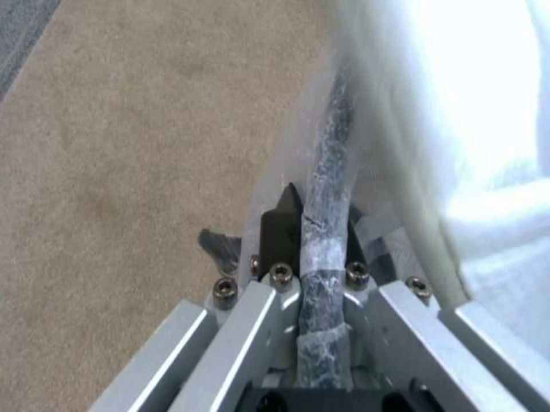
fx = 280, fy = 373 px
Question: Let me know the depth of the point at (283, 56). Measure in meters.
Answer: 0.610 m from the camera.

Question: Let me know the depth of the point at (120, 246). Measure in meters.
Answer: 0.430 m from the camera.

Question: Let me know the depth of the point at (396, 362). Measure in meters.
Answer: 0.081 m from the camera.

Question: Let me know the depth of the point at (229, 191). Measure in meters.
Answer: 0.486 m from the camera.

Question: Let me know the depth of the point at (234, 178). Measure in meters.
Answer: 0.496 m from the camera.

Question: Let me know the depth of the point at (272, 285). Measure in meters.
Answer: 0.101 m from the camera.

